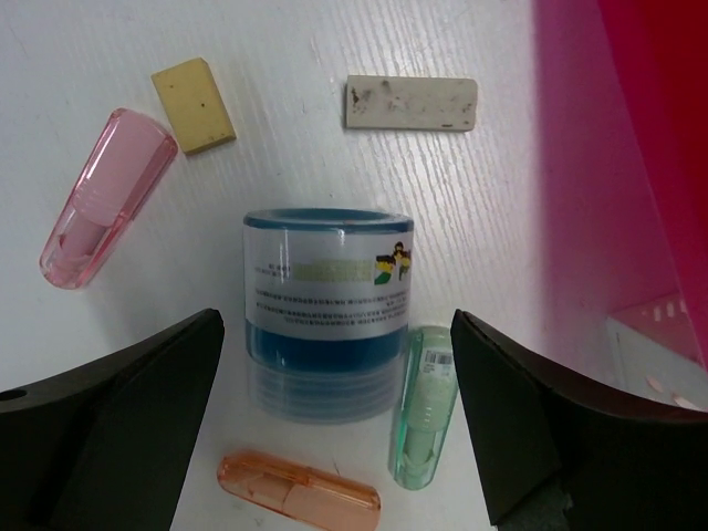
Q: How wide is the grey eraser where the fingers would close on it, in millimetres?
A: I'd put it at 20mm.
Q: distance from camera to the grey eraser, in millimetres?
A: Its depth is about 178mm.
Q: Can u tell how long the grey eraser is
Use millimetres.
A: It's 54mm long.
